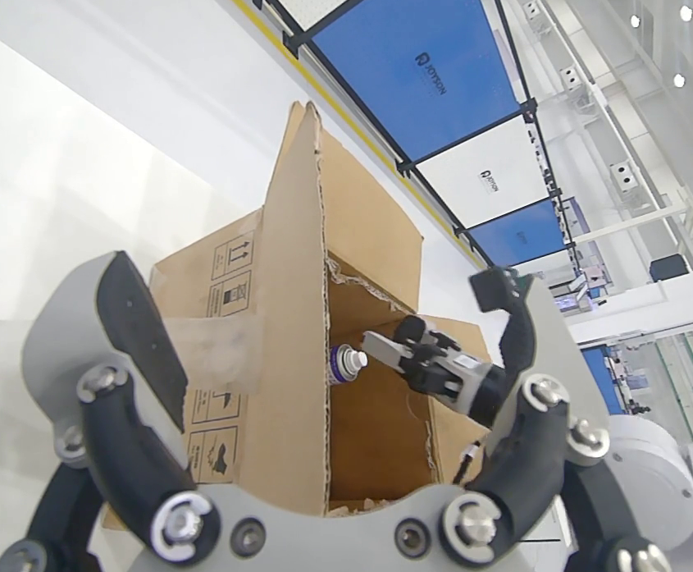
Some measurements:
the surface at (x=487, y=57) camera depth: 2429 millimeters
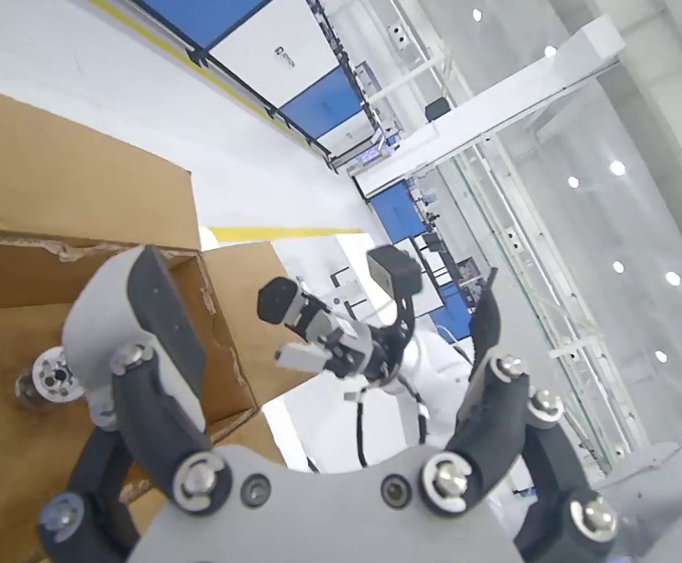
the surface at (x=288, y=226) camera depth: 2923 millimeters
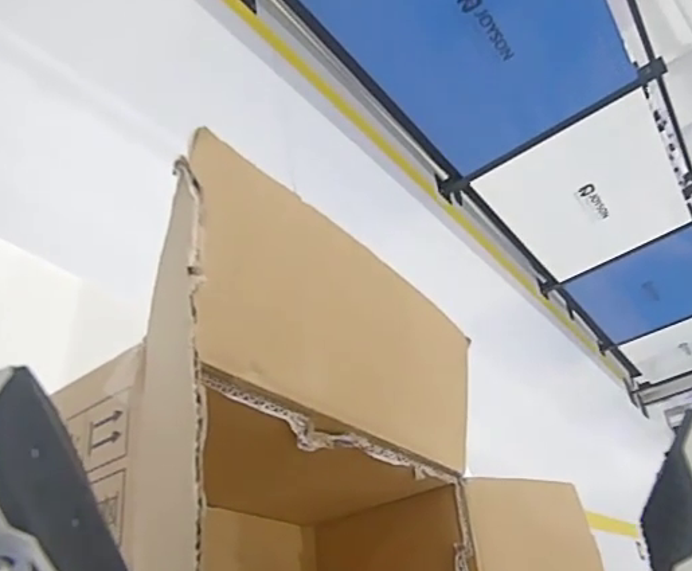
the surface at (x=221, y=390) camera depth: 328 millimeters
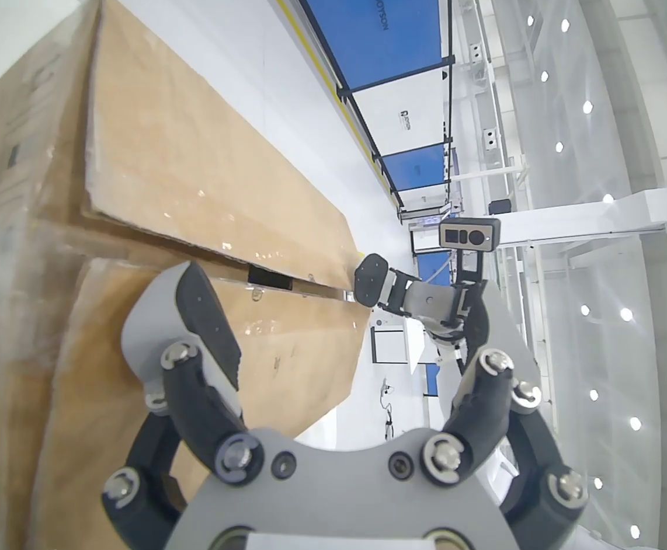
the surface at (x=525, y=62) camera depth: 5310 millimeters
